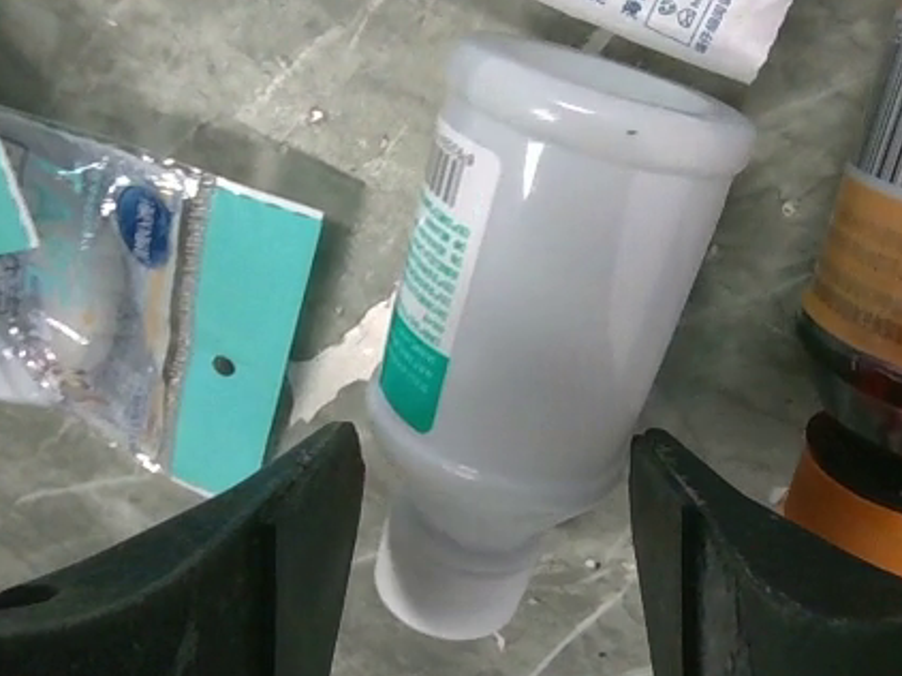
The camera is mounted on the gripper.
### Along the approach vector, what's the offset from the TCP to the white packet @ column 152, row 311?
The fingertips would draw even with the white packet @ column 152, row 311 after a forward move of 26 mm.

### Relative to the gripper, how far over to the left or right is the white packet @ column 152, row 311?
For the fingers to line up with the white packet @ column 152, row 311, the hand should shift 70 mm left.

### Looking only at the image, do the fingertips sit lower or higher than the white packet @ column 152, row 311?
The fingertips are lower in the image.

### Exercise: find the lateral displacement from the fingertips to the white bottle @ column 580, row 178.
To be in line with the white bottle @ column 580, row 178, the fingertips should slide 10 mm right.

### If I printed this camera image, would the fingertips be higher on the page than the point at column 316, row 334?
No.

